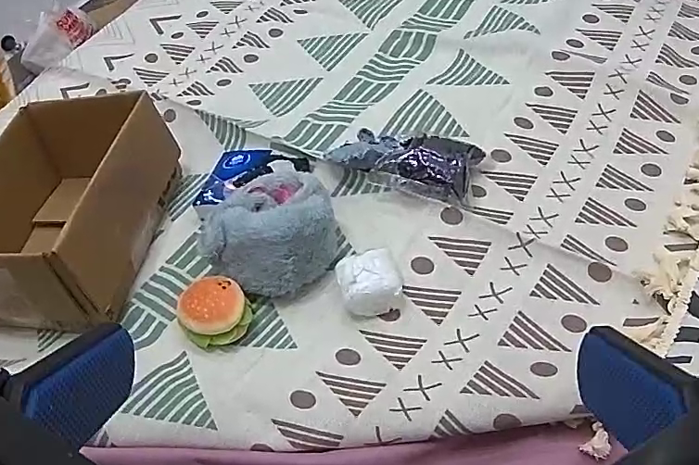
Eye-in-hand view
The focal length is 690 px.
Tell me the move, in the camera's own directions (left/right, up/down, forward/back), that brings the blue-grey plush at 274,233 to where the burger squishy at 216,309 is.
left 41 millimetres, down 54 millimetres and back 6 millimetres
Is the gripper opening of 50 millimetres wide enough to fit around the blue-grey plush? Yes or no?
no
